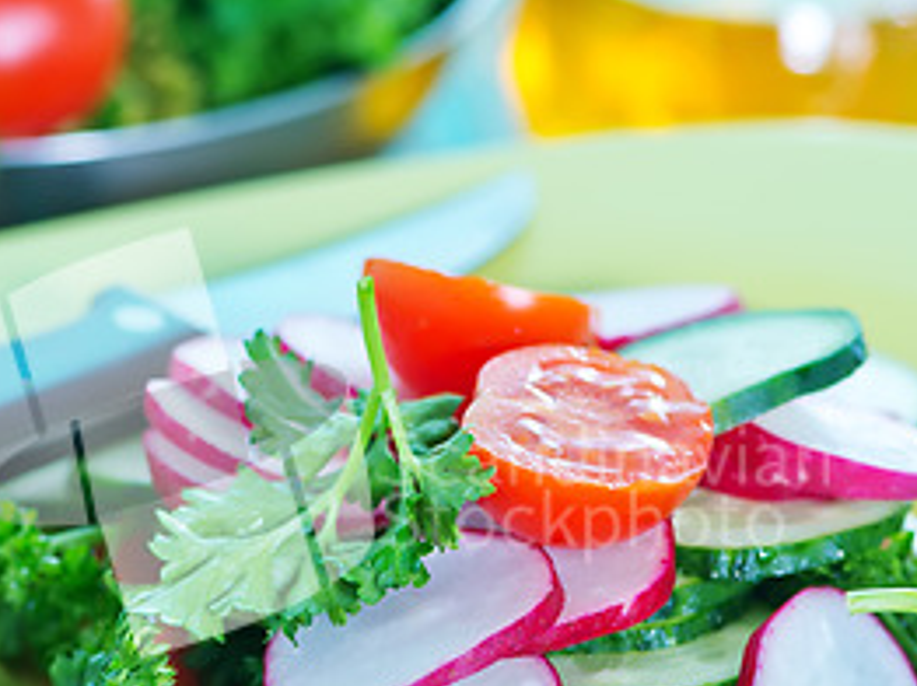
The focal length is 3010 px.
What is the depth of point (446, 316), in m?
0.394
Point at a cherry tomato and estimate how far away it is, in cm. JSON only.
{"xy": [1, 22], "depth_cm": 55.6}
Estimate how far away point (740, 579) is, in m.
0.386
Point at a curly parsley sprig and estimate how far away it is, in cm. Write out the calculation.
Location: (316, 502)
Endpoints: (155, 621), (456, 400)
Span in the image = √((456 - 155)² + (621 - 400)²) = 373 px
Physical span ≈ 4.5 cm
Depth = focal length × physical span / span in the image = 3010 × 4.5 / 373 = 36.3 cm
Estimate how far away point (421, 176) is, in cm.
49.0
